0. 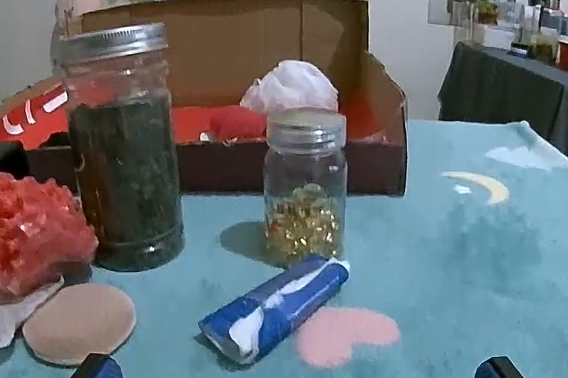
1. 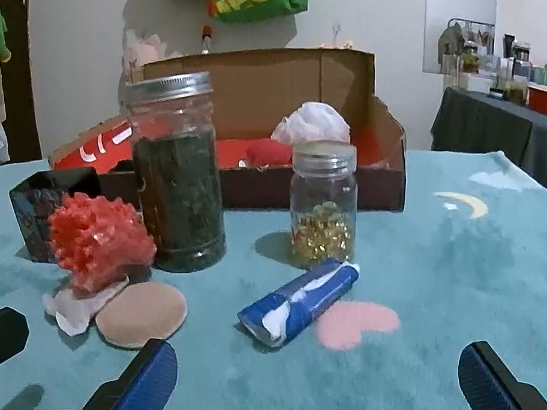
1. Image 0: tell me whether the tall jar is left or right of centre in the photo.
Left
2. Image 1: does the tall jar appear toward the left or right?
Left
